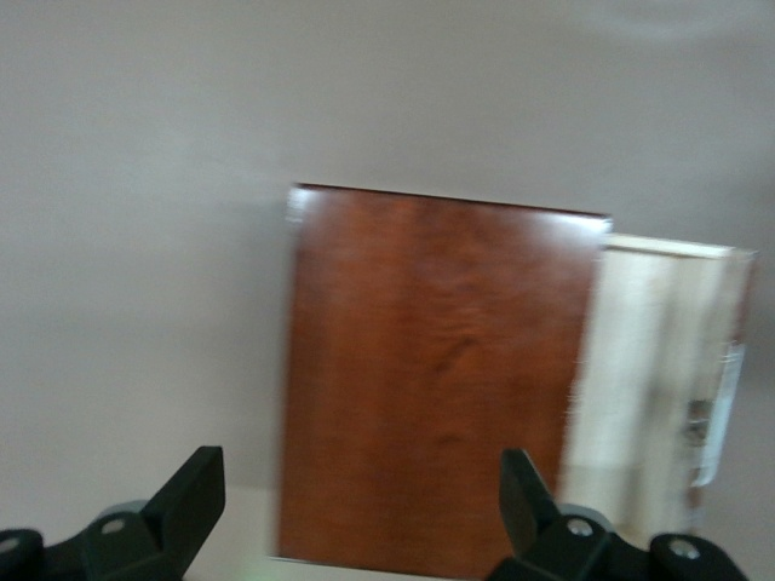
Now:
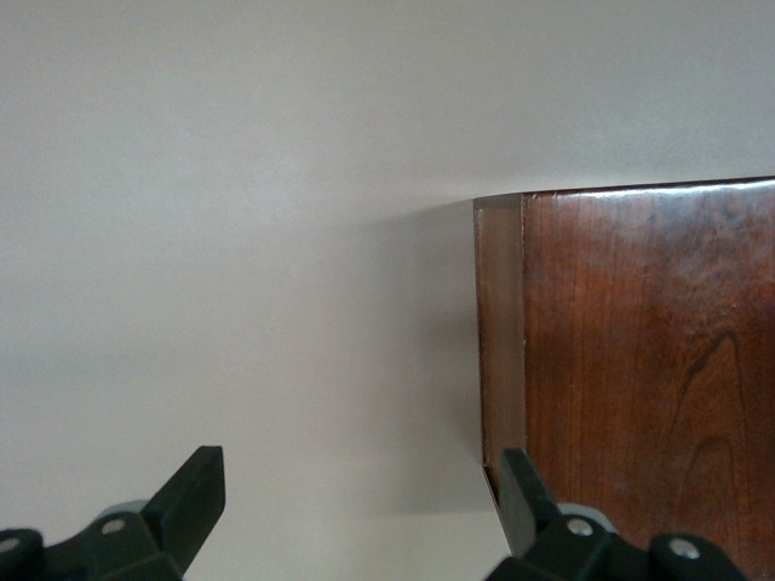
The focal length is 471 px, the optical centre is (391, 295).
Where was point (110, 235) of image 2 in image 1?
[4, 183]
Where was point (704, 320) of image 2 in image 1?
[450, 325]
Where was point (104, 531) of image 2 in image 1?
on the gripper
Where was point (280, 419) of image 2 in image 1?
[137, 376]
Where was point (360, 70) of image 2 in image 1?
[245, 69]
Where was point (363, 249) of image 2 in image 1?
[230, 231]
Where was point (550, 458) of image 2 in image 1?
[304, 429]
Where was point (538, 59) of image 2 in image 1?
[406, 82]
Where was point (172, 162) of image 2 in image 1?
[69, 126]
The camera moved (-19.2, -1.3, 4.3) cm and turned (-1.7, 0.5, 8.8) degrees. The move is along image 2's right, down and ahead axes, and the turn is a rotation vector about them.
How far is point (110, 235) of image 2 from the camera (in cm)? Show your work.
Same point in image 1: (4, 183)
Lens distortion: small
With the camera's turn undone = (4, 183) rotated by (1.7, -0.5, -8.8) degrees = (-19, 229)
Disparity in x = -19 - 110 = -129 px
Pixels from centre = -19 - 391 = -410 px
Depth = (focal length * move right - pixels from centre * move ahead) / disparity = (471 * (-19.2) - (-410) * 4.3) / (-129) = (-9043.2 - (-1763)) / (-129) = -7280.2 / (-129) = 56.4 cm
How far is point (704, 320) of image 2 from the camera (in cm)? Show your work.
Same point in image 1: (450, 325)
Lens distortion: small
With the camera's turn undone = (450, 325) rotated by (1.7, -0.5, -8.8) degrees = (449, 302)
Disparity in x = 449 - 704 = -255 px
Pixels from centre = 449 - 391 = 58 px
Depth = (focal length * move right - pixels from centre * move ahead) / disparity = (471 * (-19.2) - 58 * 4.3) / (-255) = (-9043.2 - 249.4) / (-255) = -9292.6 / (-255) = 36.4 cm
